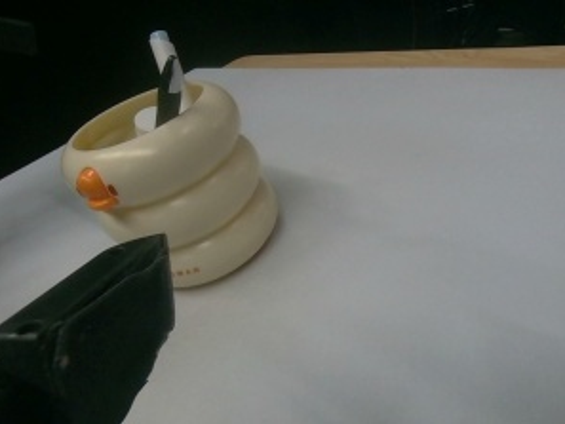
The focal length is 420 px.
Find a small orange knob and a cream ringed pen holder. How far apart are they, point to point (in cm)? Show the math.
Small orange knob: at (99, 192), depth ≈ 19.8 cm
Cream ringed pen holder: at (170, 181), depth ≈ 20.6 cm
Gap in the image plane ≈ 3.2 cm
Depth gap = 20.6 - 19.8 = 0.8 cm
Distance = sqrt(gap in the image plane^2 + depth gap^2) = sqrt(3.2^2 + 0.8^2) = 3.3 cm
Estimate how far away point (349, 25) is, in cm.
158.9
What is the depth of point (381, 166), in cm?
30.7
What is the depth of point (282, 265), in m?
0.253
